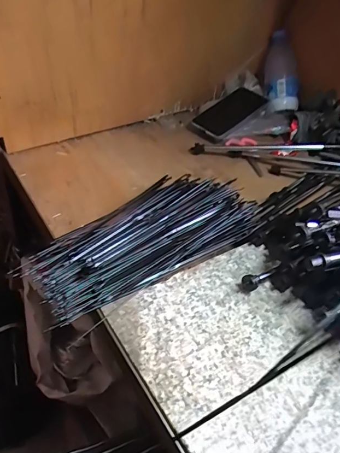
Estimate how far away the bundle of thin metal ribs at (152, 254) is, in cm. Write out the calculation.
Edge pixels: (43, 301), (257, 203)
True size ~ 31.2 cm
Apparent size = sqrt((257 - 43)**2 + (301 - 203)**2) = 235 px
Focal length ~ 380 px
Depth = focal length * true size / apparent size = 380 * 31.2 / 235 = 50.5 cm
